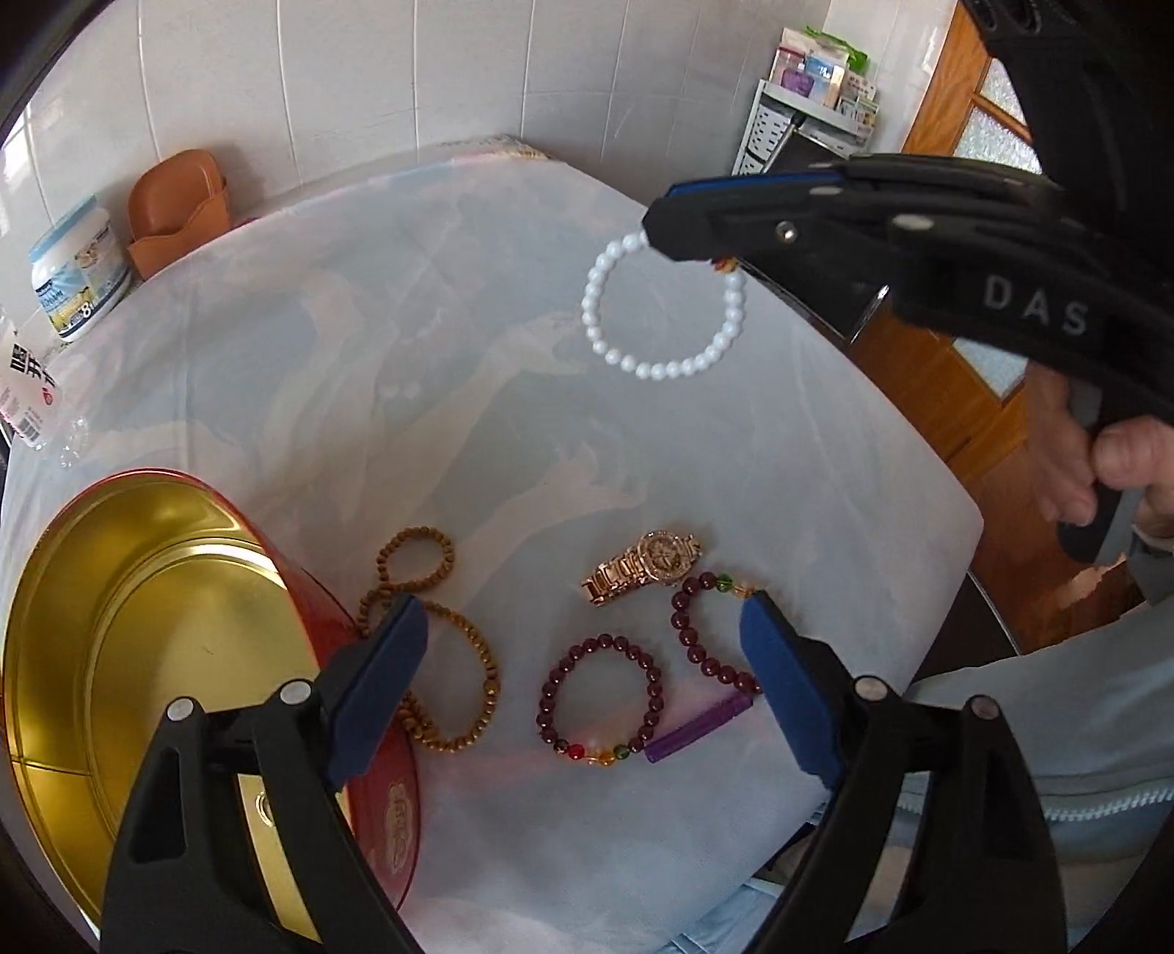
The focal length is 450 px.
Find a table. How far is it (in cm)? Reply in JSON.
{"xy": [441, 309], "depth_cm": 32.7}
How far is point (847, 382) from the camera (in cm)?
34.4
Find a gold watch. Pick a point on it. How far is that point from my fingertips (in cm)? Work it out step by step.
Where the fingertips would meet: at (582, 598), depth ≈ 13.1 cm
Gold watch: at (646, 563), depth ≈ 22.5 cm
Forward = object depth - fingertip depth = 22.5 - 13.1 = 9.4 cm
Right of the fingertips ≈ 3.3 cm
Down from the fingertips ≈ 0.7 cm
Total distance = √(forward² + right² + down²) = √(9.4² + 3.3² + 0.7²) = 10.0 cm
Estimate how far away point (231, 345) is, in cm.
28.8
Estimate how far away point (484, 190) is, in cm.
45.0
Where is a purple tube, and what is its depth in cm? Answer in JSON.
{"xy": [698, 727], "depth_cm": 19.1}
